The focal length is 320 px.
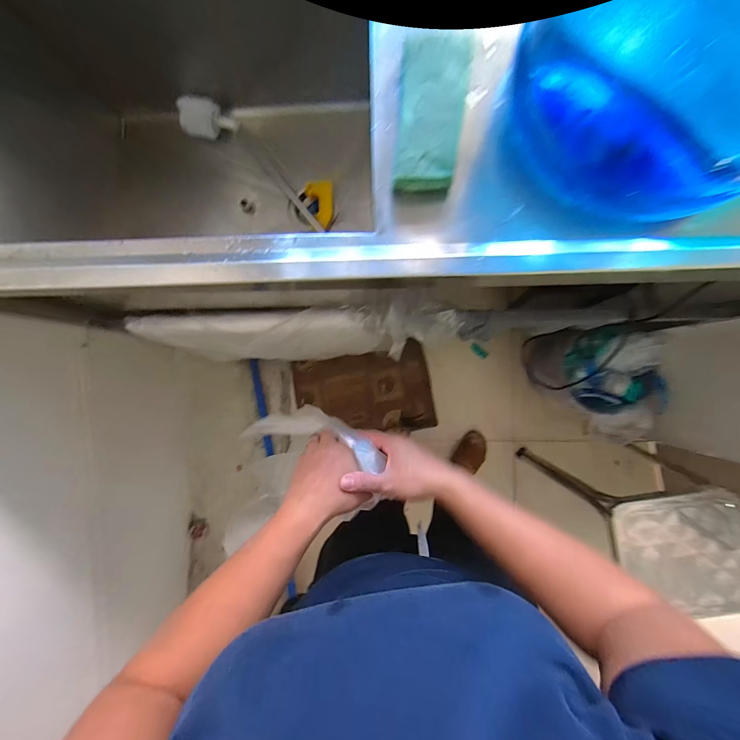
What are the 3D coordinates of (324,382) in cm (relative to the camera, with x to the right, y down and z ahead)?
(-17.6, 4.9, 122.9)

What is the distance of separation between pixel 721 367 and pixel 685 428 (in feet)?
0.787

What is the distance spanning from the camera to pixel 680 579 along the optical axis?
73.1cm

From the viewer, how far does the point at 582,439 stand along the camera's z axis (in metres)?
1.124

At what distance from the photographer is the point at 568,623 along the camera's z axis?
11.20 inches

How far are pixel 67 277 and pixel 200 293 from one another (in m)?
0.372

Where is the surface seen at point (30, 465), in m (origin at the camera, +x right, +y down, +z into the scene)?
(-0.676, 0.191, 0.638)

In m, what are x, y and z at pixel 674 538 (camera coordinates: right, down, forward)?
(0.713, 0.396, 0.752)

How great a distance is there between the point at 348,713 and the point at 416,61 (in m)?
0.500

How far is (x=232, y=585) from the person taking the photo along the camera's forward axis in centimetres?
30.7

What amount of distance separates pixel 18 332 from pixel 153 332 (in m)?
0.219

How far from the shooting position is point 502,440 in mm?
1221

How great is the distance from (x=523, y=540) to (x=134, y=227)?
1053 mm

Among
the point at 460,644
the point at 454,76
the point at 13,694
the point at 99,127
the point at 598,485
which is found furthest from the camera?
the point at 598,485

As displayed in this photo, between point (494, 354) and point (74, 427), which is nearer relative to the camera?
point (74, 427)

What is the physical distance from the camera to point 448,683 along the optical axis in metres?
0.168

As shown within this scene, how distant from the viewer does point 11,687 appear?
58.4cm

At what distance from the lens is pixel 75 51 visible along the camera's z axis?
0.625 metres

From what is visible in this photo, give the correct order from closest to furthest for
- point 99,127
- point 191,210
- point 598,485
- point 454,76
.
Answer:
point 454,76 < point 99,127 < point 191,210 < point 598,485

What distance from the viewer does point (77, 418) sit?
2.313 feet

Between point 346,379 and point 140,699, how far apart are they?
3.345ft

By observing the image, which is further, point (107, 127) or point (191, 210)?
point (191, 210)

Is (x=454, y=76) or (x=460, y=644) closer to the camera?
(x=460, y=644)
